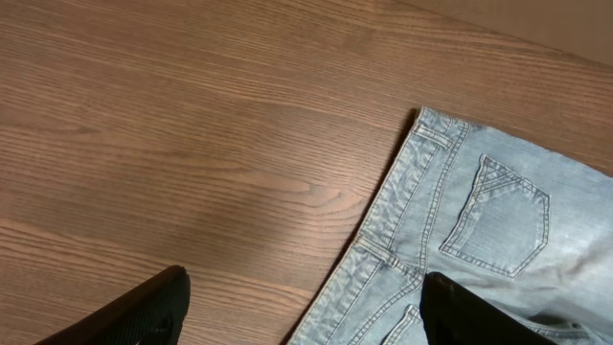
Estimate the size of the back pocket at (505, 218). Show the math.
True span ~ 12.6 cm
Edge pixels: (483, 266), (524, 178)
Span in the image = sqrt((524 - 483)**2 + (266 - 178)**2) = 97 px
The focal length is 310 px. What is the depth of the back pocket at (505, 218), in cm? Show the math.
Depth = focal length * true span / span in the image = 310 * 12.6 / 97 = 40.3 cm
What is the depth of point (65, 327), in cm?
33.8
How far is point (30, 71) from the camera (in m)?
0.350
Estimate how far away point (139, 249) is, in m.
0.350
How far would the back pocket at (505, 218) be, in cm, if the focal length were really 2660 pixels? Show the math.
Depth = focal length * true span / span in the image = 2660 * 12.6 / 97 = 345.5 cm
